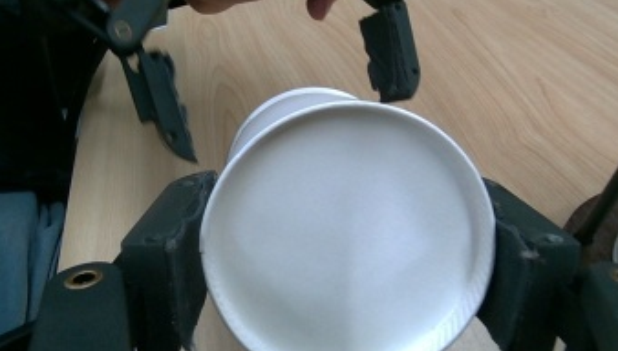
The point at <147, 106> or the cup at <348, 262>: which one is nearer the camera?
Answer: cup at <348, 262>
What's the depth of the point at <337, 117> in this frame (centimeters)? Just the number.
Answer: 7.5
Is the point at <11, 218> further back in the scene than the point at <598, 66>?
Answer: no
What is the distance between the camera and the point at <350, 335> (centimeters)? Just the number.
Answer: 7.9
